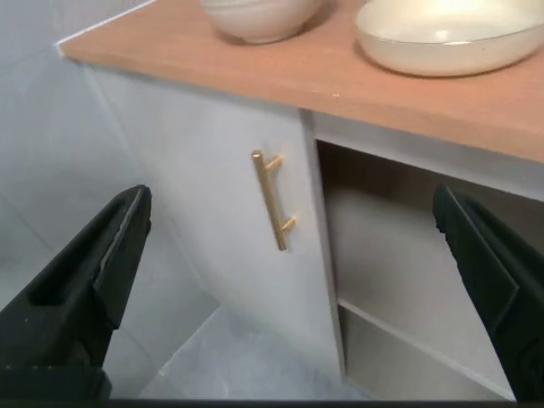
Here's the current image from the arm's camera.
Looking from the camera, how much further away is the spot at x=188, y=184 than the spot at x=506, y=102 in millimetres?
364

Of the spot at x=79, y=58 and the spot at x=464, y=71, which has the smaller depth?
spot at x=464, y=71

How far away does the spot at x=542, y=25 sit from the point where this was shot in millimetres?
230

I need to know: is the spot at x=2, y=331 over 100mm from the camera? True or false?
false

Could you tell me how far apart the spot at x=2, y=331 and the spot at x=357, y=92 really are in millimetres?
253

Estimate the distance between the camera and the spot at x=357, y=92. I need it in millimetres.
268

